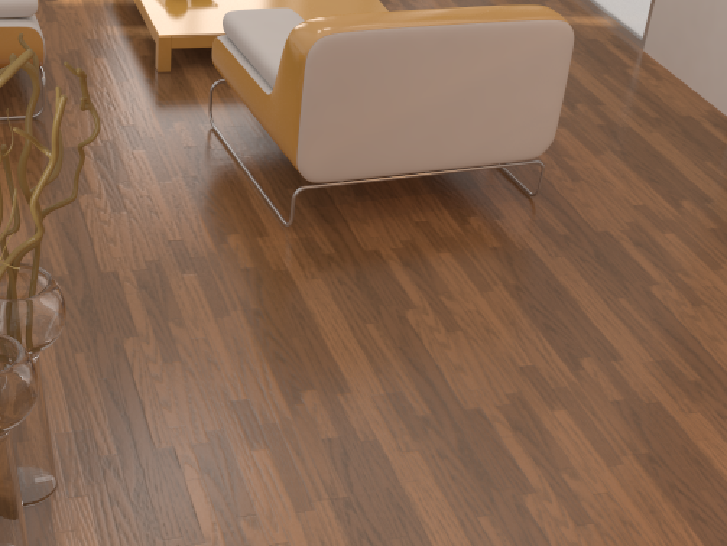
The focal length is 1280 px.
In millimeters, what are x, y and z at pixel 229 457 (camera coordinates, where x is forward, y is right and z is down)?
(3028, -319, 437)

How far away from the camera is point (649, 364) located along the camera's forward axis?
3.55m

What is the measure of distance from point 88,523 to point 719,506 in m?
1.48

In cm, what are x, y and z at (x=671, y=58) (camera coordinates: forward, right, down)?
(545, 130, -91)

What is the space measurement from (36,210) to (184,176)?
1.93 metres

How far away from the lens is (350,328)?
11.6 ft

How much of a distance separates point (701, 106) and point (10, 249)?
9.41 ft

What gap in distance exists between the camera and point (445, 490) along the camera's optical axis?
3012 mm

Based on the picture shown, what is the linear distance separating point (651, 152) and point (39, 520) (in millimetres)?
2827

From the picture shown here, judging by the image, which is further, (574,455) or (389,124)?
(389,124)

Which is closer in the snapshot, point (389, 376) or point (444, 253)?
point (389, 376)

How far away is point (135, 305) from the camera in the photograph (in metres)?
3.53

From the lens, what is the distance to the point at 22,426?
272 cm

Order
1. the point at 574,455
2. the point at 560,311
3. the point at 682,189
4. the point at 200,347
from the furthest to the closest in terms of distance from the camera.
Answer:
the point at 682,189 → the point at 560,311 → the point at 200,347 → the point at 574,455

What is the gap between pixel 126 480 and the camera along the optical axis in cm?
292

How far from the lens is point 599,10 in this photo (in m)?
5.99

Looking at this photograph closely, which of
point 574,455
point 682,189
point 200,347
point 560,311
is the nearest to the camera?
point 574,455

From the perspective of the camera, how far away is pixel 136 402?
3.17m

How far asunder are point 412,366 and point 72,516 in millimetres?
1030

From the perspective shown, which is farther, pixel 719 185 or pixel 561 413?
pixel 719 185

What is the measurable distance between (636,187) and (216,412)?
6.49ft

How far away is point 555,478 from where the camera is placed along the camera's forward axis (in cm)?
309

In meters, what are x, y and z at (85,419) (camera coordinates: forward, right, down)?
(3.09, -0.67, 0.36)
